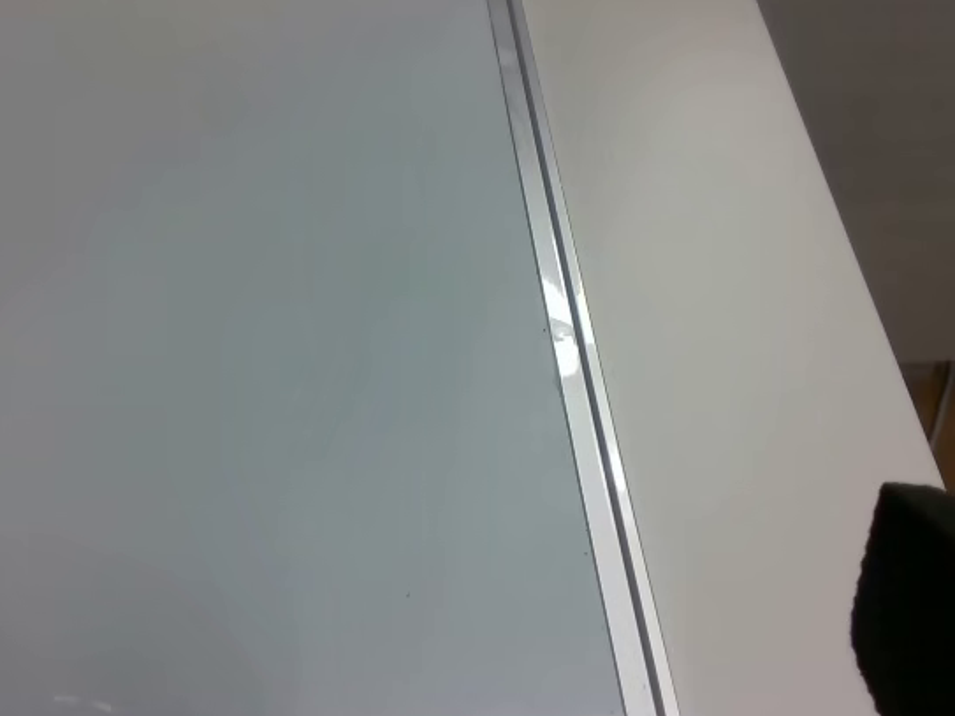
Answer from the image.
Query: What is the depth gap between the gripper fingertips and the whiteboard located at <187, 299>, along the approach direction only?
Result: The whiteboard located at <187, 299>: 13.9 in.
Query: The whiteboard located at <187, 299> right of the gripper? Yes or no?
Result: no
